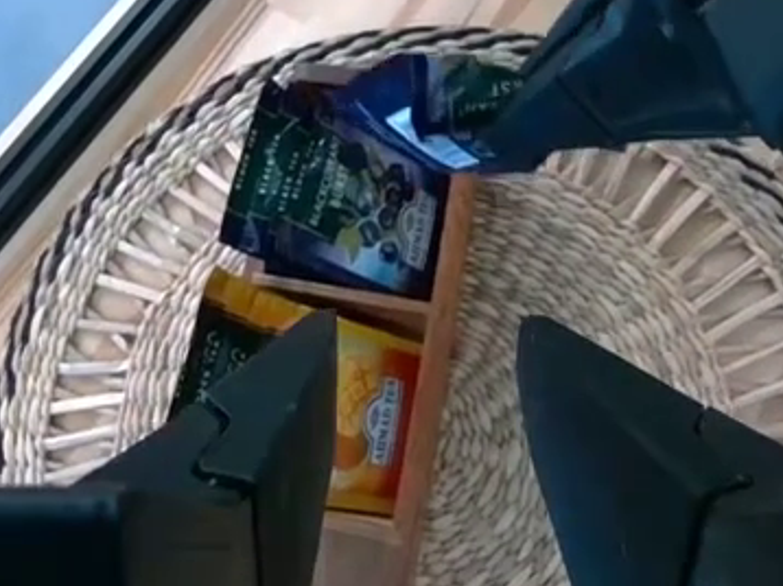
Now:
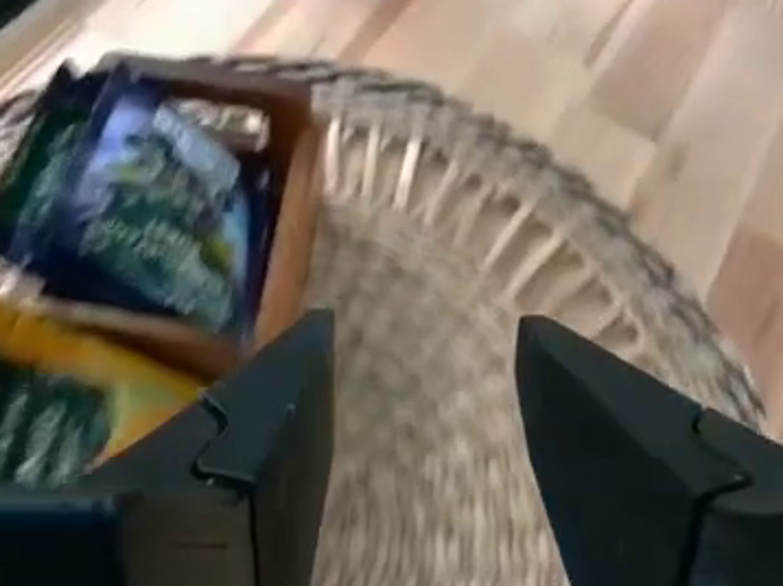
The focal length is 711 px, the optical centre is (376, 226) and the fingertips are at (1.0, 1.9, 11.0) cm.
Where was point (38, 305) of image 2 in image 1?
[268, 283]
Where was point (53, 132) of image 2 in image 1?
[264, 141]
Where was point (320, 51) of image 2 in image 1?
[477, 12]
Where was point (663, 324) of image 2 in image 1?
out of view
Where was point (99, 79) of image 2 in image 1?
[296, 93]
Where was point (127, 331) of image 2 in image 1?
[331, 298]
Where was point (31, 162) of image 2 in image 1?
[251, 169]
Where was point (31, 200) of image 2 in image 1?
[255, 198]
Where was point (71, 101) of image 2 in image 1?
[276, 114]
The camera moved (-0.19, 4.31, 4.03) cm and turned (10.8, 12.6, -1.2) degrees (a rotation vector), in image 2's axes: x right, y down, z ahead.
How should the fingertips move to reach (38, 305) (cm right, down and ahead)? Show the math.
Match in image 1: (268, 283)
Lens distortion: small
Corrected for the turn = (268, 283) rotated by (-10.8, -12.6, 1.2) degrees = (89, 426)
Disparity in y = 426 - 305 = 121 px
Pixels from centre = 426 - 226 = 200 px
Depth = (focal length * move down - pixels from centre * move ahead) / disparity = (711 * 4.31 - 200 * 4.03) / 121 = (3064.41 - 806) / 121 = 2258.41 / 121 = 18.7 cm
Right of the camera = (x - centre x) * depth / focal length = (38 - 376) * 18.7 / 711 = -8.9 cm
Down from the camera = (y - centre y) * depth / focal length = (305 - 226) * 18.7 / 711 = 2.1 cm
From the fingertips = (right, down, depth) - fingertips = (-8.9, 2.1, 18.7) - (1.0, 1.9, 11.0) = (-9.9, 0.2, 7.7) cm
If I closed now, would that point be between the fingertips? no
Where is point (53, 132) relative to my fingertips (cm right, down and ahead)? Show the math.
Match in image 1: (264, 141)
Lens distortion: small
Corrected for the turn = (264, 141) rotated by (-10.8, -12.6, 1.2) degrees = (96, 271)
Disparity in y = 271 - 132 = 139 px
Pixels from centre = 271 - 226 = 45 px
Depth = (focal length * move down - pixels from centre * move ahead) / disparity = (711 * 4.31 - 45 * 4.03) / 139 = (3064.41 - 181.35) / 139 = 2883.06 / 139 = 20.7 cm
Right of the camera = (x - centre x) * depth / focal length = (53 - 376) * 20.7 / 711 = -9.4 cm
Down from the camera = (y - centre y) * depth / focal length = (132 - 226) * 20.7 / 711 = -2.7 cm
From the fingertips = (right, down, depth) - fingertips = (-9.4, -2.7, 20.7) - (1.0, 1.9, 11.0) = (-10.4, -4.6, 9.7) cm
If I closed now, would that point be between the fingertips? no
